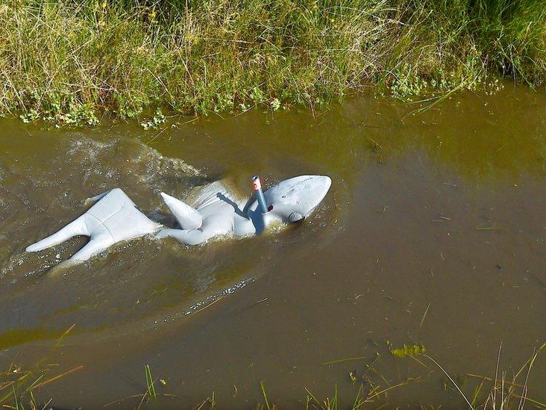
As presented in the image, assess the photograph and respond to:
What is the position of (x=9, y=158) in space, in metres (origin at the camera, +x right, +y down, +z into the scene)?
(-2.17, -0.38, 4.51)

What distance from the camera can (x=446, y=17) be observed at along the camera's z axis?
5.56 meters

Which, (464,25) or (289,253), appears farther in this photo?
(464,25)

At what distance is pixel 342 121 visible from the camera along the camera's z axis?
5207mm

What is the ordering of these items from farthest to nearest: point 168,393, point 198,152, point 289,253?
point 198,152, point 289,253, point 168,393

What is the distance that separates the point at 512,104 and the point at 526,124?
0.31 metres

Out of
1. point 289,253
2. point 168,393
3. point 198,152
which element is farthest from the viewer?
point 198,152

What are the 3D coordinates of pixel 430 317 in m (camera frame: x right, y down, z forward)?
(1.00, 0.72, 3.64)

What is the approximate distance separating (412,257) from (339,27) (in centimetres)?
236

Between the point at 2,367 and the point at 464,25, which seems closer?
the point at 2,367

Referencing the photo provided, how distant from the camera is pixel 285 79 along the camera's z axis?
17.3 feet

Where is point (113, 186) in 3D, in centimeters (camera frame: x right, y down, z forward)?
(-126, -15, 438)

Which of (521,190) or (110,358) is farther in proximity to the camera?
(521,190)

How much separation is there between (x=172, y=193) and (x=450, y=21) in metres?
3.22

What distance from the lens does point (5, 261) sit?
3768mm

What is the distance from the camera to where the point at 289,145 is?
4.95 meters

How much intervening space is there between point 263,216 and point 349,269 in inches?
28.3

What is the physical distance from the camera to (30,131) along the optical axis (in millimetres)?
4771

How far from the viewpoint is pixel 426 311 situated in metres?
3.67

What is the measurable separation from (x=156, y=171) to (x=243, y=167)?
72 centimetres

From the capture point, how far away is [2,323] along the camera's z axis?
3411 millimetres

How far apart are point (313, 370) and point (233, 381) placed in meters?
0.48

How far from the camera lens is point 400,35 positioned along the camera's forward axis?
5.49 m
